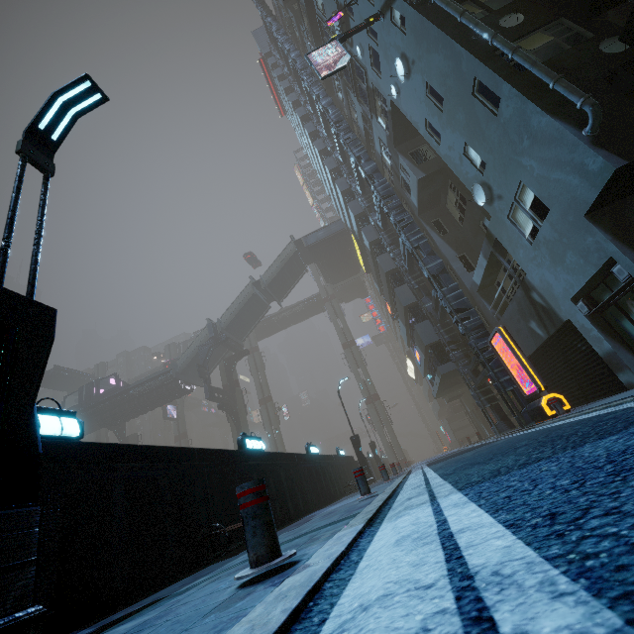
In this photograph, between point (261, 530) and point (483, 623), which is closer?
point (483, 623)

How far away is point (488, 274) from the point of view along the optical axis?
15117 millimetres

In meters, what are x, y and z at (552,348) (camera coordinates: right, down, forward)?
(9.02, 1.20, 12.15)

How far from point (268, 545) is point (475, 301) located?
17.5m

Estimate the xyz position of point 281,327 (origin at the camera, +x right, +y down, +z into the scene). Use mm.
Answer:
(-6642, 1965, 59875)

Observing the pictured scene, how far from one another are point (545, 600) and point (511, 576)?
0.62 ft

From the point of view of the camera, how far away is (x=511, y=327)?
14.4 m

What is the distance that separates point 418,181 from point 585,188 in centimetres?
1104

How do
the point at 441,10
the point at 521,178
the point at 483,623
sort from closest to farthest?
the point at 483,623 < the point at 521,178 < the point at 441,10

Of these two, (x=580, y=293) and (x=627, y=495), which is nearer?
(x=627, y=495)

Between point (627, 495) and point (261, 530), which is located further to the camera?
point (261, 530)

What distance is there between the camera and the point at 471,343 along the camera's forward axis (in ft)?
45.0

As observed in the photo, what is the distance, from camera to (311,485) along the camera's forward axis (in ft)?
37.9

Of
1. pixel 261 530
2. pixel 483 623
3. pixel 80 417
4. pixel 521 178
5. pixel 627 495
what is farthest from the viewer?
pixel 80 417

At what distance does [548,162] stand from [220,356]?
38.5 m

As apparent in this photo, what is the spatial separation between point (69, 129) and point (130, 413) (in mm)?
40269

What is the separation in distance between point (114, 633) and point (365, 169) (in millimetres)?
21048

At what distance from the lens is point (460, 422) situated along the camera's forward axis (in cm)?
4012

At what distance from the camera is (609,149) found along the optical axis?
22.6 ft

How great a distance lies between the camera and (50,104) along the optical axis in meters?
4.90

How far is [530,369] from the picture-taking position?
10.8 m

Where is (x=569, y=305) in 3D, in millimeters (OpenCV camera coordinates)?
(7947, -359, 9992)

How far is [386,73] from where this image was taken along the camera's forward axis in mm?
15391
